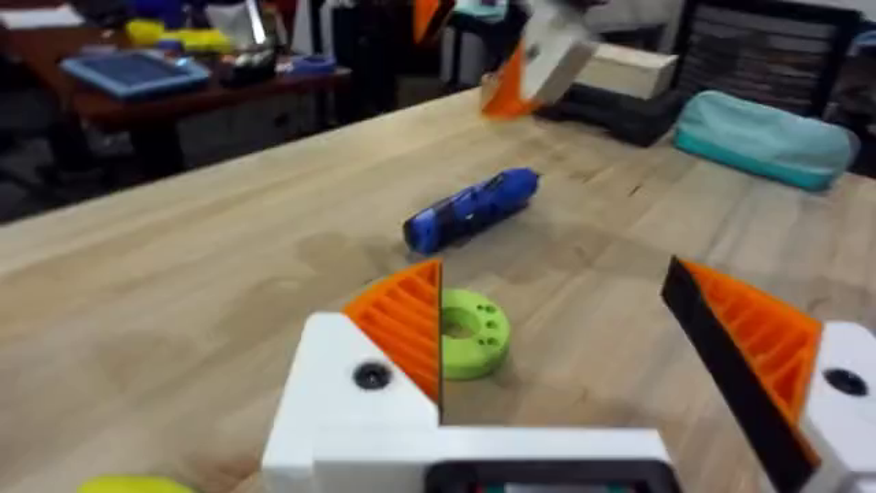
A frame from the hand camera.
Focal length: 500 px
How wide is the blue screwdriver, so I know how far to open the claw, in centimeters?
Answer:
Approximately 5.0 cm.
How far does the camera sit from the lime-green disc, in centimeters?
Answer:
Approximately 41.1 cm.
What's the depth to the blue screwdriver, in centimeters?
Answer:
Approximately 52.7 cm.
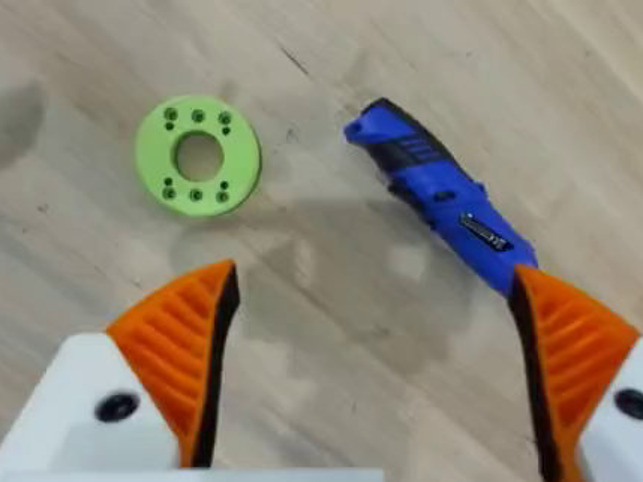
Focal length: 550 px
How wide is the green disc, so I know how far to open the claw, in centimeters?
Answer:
Approximately 8.7 cm.
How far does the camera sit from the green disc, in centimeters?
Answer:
Approximately 41.9 cm.
